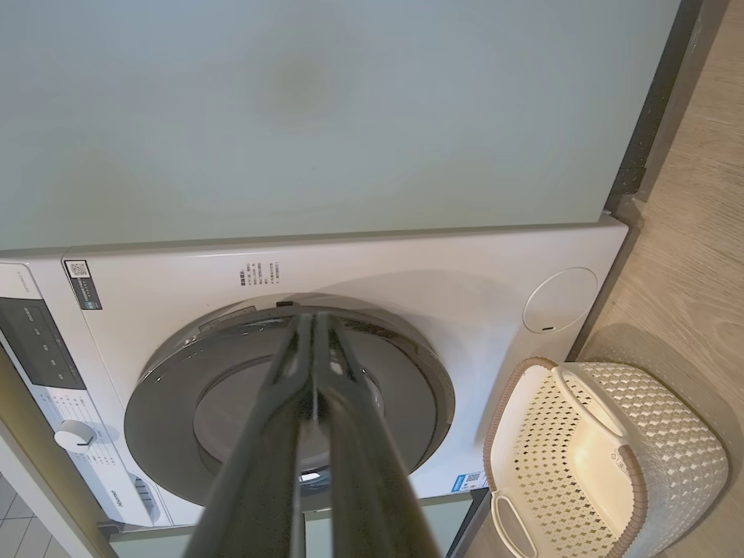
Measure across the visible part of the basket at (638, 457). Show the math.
Real size ≈ 31.6 cm
Edges: (484, 457), (728, 457)
Apparent size = 728 - 484 = 244 px
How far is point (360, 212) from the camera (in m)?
0.424
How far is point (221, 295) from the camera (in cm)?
45.9
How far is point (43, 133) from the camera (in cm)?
34.0
